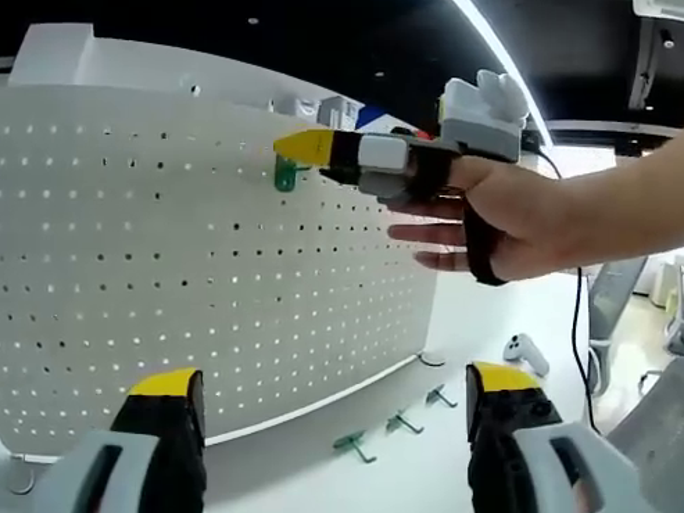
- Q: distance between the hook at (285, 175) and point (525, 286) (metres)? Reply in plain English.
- Looks like 1.287 m.
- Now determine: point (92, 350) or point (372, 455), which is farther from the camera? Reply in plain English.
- My answer is point (372, 455).
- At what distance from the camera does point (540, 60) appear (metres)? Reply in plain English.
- Maybe 2.170 m.
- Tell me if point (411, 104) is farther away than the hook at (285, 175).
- yes
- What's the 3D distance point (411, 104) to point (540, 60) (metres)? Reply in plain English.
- approx 1.964 m
